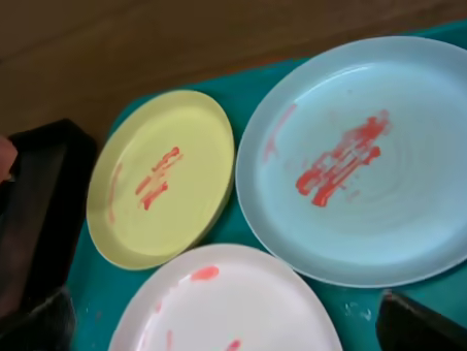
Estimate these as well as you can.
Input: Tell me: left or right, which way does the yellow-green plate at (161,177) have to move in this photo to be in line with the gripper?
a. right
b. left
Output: a
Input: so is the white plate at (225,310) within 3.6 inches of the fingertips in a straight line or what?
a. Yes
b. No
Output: b
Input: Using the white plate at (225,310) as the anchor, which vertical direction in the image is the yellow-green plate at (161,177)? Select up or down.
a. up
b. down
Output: a
